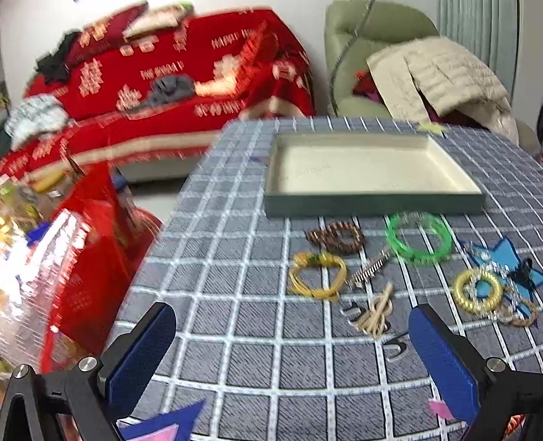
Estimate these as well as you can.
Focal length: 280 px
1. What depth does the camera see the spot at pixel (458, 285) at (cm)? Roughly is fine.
21 cm.
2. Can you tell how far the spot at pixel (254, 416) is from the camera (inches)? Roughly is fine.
6 in.
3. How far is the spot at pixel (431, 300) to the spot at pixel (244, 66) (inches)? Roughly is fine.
50 in.
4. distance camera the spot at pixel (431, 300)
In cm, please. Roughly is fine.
21 cm.
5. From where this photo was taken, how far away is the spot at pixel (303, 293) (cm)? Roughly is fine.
24 cm.
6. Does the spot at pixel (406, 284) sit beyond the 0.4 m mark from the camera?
No.
